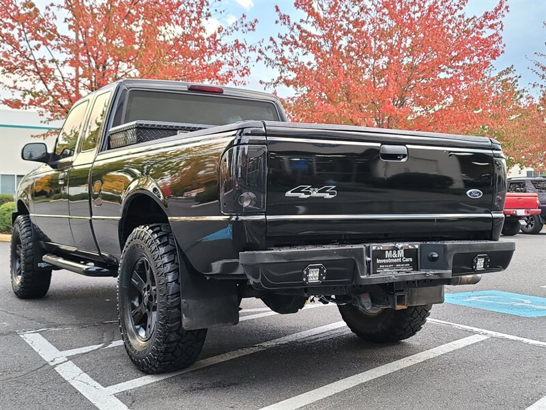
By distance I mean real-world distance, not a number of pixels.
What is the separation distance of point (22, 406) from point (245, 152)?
1.97 metres

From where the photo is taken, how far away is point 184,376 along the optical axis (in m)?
3.89

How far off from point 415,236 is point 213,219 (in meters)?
1.38

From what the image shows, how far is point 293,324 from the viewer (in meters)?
5.57

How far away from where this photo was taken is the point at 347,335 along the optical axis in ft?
17.0

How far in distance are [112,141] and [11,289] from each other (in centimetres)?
352

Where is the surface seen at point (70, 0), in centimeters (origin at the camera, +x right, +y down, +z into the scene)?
(-440, -445, 1263)

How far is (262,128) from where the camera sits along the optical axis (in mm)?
3234

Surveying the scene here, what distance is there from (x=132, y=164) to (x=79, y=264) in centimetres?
152

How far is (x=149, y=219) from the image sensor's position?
15.0 ft

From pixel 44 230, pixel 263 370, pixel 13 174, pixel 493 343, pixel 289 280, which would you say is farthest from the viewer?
pixel 13 174

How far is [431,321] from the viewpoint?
576 cm

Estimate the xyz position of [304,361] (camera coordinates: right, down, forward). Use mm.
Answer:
(231, 1162, 4324)

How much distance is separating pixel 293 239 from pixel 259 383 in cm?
108

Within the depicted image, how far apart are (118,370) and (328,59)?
1332 centimetres

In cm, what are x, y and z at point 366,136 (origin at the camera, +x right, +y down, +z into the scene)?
(57, -42, 357)

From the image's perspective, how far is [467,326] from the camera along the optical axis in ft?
18.1

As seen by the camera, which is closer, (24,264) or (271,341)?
(271,341)

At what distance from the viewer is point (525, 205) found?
17.8m

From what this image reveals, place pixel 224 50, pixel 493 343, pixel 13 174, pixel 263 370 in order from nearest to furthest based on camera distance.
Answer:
pixel 263 370, pixel 493 343, pixel 224 50, pixel 13 174

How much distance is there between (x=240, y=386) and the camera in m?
3.73

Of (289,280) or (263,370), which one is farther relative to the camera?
(263,370)
